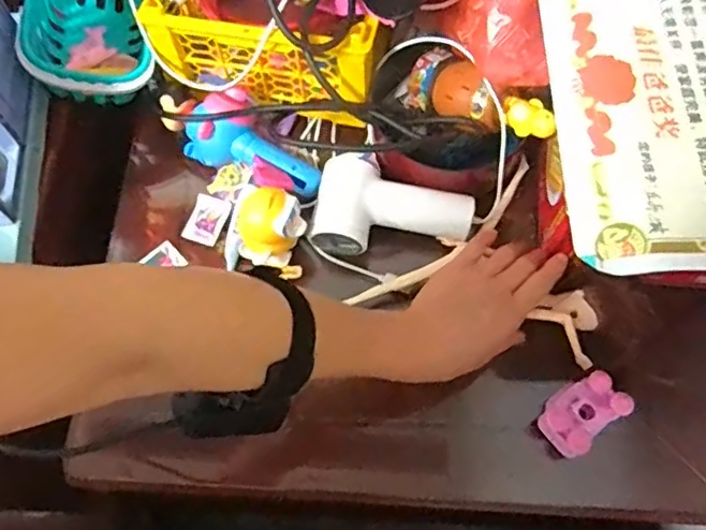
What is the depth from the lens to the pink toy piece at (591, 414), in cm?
52.3
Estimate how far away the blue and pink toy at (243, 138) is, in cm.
61.5
